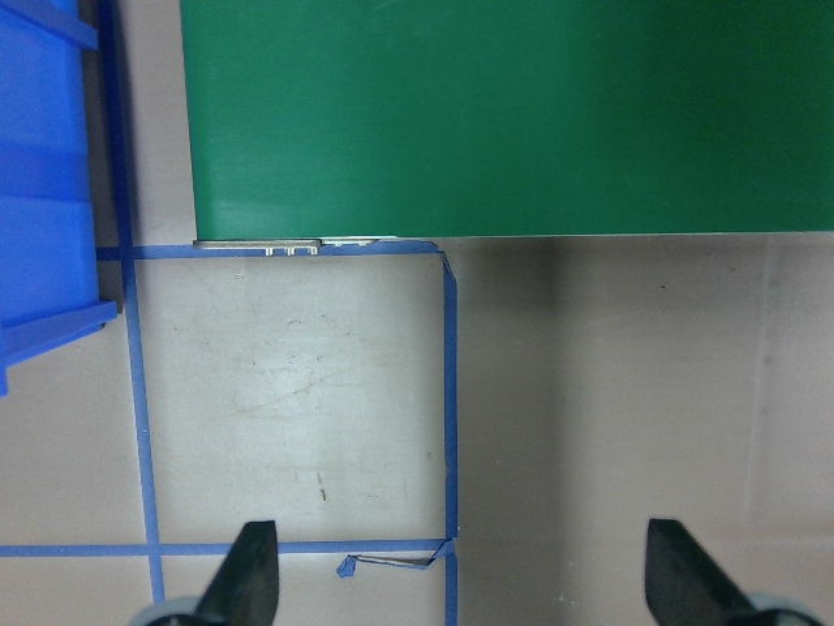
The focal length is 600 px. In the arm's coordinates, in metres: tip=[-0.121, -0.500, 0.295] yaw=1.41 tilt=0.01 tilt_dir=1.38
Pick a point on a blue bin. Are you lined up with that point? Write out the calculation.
Blue bin: pixel (50, 307)
Where the gripper would land: (434, 345)
Offset right in the image ~ -0.249 m
Offset up in the image ~ 0.043 m
Image right, in the arm's axes = (cos(yaw), sin(yaw)) = (cos(1.41), sin(1.41)) = (0.160, 0.987)
Image up, in the arm's axes = (-sin(yaw), cos(yaw)) = (-0.987, 0.160)
Move = offset right * image right + offset up * image up = -0.249 * (0.160, 0.987) + 0.043 * (-0.987, 0.160) = (-0.082, -0.239) m
Goal = tip + move = (-0.121, -0.500) + (-0.082, -0.239) = (-0.203, -0.739) m
Distance to move = sqrt((-0.082)**2 + (-0.239)**2) = 0.253 m
Lined up (within 0.02 m)? 0.253 >= 0.02, so no
